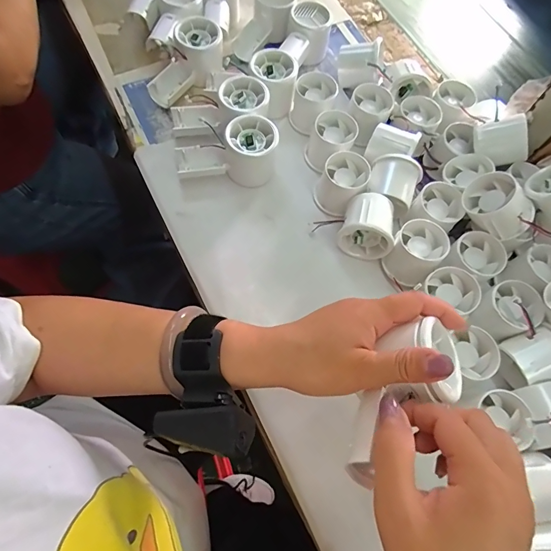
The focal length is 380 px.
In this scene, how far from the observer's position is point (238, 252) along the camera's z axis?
0.420m

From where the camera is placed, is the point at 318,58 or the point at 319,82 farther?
the point at 318,58

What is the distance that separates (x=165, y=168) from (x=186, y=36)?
0.167 metres

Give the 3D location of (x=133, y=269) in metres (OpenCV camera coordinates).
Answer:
(-0.304, -0.012, 0.817)

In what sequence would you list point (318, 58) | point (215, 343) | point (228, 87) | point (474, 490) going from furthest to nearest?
point (318, 58) > point (228, 87) > point (215, 343) > point (474, 490)

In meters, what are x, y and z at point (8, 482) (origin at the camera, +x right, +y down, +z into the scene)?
(-0.137, 0.107, 0.197)

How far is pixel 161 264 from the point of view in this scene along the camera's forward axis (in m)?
0.831

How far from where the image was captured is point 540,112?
1.383 ft

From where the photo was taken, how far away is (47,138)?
61.3cm

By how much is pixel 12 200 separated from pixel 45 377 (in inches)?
15.90

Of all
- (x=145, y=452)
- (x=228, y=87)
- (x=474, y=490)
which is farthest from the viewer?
(x=228, y=87)

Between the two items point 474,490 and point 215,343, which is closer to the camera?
point 474,490

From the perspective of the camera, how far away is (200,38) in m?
0.474

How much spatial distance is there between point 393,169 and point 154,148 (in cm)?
28.5

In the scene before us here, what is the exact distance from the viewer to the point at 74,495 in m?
0.220

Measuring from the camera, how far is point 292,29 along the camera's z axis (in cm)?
50.9

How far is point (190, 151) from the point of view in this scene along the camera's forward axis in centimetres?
43.9

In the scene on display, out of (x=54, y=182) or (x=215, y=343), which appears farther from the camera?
(x=54, y=182)

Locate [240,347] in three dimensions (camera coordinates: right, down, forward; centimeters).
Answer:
(-2.4, 5.0, 26.4)

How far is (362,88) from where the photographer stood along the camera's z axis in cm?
47.0

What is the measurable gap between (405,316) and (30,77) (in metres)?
0.510

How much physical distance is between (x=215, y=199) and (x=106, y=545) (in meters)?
0.332

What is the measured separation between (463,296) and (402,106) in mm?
245
